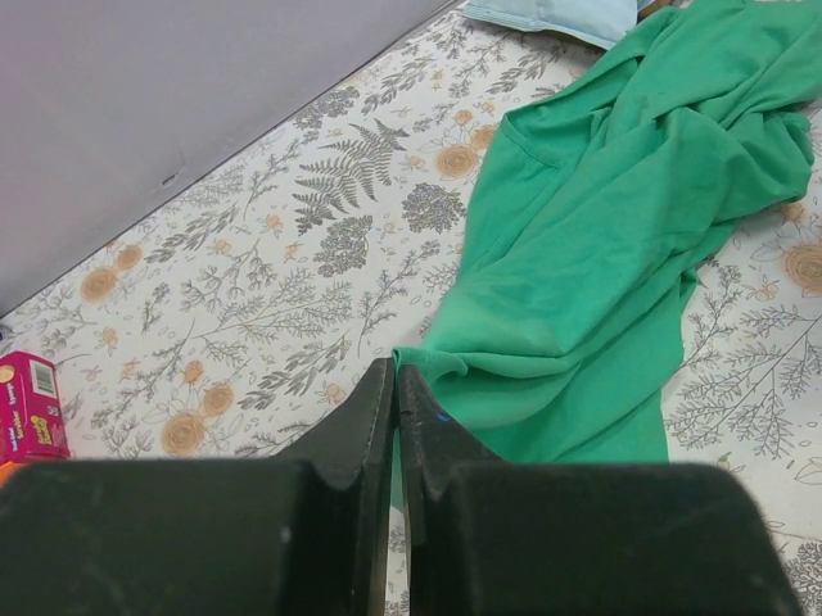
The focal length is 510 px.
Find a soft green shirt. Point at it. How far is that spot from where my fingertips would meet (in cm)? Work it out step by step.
Where the fingertips would meet: pixel (396, 373), depth: about 14.9 cm
Soft green shirt: pixel (618, 180), depth: about 37.6 cm
Ahead = object depth - fingertip depth = 37.6 - 14.9 = 22.7 cm
Right of the fingertips: about 16.5 cm
Down from the fingertips: about -11.7 cm
Distance = sqrt(ahead^2 + right^2 + down^2) = sqrt(22.7^2 + 16.5^2 + (-11.7)^2) = 30.4 cm
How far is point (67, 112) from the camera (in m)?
0.449
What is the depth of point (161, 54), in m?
0.464
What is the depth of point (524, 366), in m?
0.272
